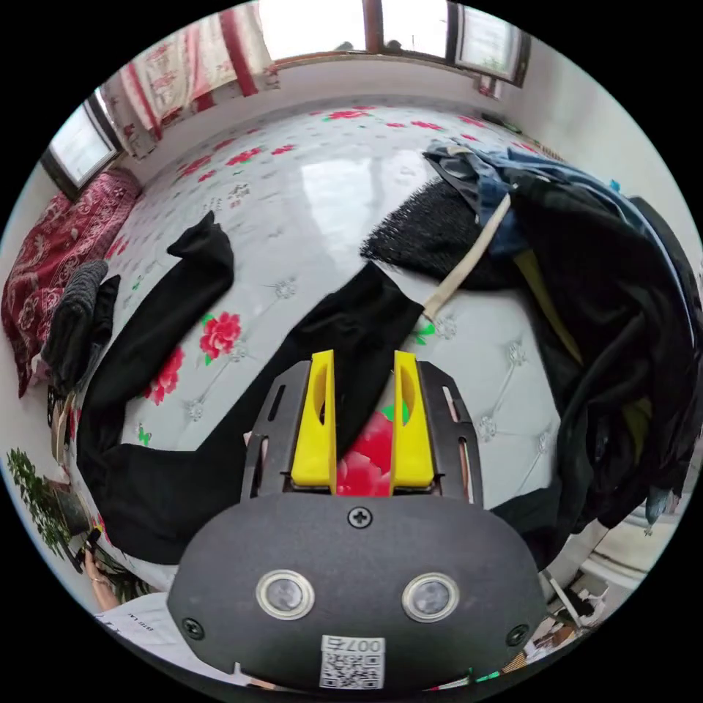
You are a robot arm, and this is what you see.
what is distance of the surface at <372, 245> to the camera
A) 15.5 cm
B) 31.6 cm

B

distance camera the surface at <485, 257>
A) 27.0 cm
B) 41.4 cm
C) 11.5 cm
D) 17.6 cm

A

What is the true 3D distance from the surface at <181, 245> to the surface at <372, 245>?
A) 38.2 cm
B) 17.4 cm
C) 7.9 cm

A

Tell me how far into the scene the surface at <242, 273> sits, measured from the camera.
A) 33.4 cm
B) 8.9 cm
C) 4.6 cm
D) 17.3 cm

A

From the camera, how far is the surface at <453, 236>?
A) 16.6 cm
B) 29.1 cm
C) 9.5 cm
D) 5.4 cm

B

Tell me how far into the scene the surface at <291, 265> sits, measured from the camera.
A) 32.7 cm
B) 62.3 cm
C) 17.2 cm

A

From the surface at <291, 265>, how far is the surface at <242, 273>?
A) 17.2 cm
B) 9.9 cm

B

